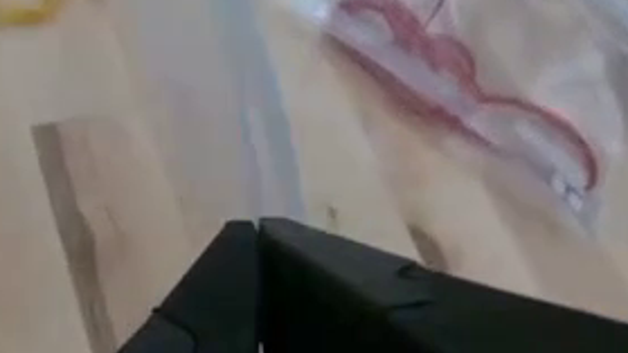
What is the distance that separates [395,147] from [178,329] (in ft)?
0.805

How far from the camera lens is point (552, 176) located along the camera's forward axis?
33.8 cm

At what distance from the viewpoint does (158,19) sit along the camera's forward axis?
11.49 inches

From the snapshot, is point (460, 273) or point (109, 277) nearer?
point (109, 277)

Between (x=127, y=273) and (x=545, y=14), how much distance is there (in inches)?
9.79

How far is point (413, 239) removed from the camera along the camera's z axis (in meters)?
0.297

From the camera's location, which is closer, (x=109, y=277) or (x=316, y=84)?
(x=109, y=277)

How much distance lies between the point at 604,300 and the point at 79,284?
0.210m

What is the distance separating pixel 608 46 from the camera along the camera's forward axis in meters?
0.388

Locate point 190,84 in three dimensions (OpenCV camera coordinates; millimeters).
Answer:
(-50, -37, 285)

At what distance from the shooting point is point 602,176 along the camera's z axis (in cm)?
34.9

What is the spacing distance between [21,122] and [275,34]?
115 millimetres

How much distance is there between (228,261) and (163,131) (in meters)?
0.191

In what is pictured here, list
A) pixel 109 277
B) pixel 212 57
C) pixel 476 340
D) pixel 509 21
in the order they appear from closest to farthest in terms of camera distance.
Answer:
pixel 476 340 → pixel 109 277 → pixel 212 57 → pixel 509 21

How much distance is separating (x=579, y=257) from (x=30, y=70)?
0.234m

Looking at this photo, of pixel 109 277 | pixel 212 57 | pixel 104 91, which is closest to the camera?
pixel 109 277

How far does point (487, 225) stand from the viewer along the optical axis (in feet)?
1.029

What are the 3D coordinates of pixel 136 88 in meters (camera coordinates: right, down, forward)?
(-0.069, -0.034, 0.275)

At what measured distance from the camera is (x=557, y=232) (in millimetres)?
326

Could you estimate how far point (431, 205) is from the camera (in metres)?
0.307

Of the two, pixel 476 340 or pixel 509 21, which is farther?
pixel 509 21

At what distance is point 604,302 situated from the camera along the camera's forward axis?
32.1 centimetres

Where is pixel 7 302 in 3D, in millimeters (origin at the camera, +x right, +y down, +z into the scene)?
(-99, 41, 226)
